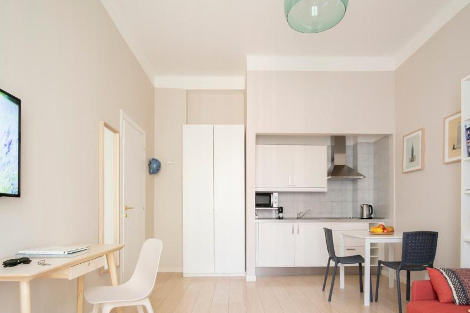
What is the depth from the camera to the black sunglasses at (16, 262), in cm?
167.2
